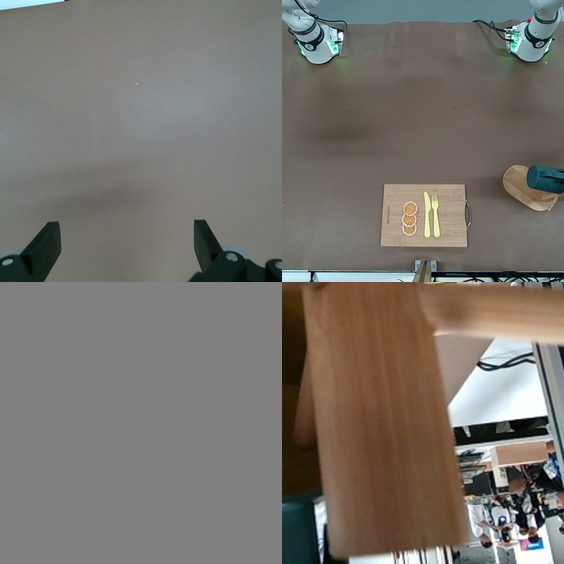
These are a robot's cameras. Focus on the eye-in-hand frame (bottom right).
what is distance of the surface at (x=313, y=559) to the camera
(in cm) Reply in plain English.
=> The distance between the lens and the surface at (x=313, y=559) is 13.1 cm.
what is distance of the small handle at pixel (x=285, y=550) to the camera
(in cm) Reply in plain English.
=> The distance between the lens and the small handle at pixel (x=285, y=550) is 12.9 cm.
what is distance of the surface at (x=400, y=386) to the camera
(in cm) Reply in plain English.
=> The distance between the lens and the surface at (x=400, y=386) is 8.6 cm.
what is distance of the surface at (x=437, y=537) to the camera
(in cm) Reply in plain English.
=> The distance between the lens and the surface at (x=437, y=537) is 8.3 cm.
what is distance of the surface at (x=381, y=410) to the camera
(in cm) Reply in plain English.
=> The distance between the lens and the surface at (x=381, y=410) is 8.5 cm.
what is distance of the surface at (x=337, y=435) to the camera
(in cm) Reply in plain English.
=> The distance between the lens and the surface at (x=337, y=435) is 8.5 cm.
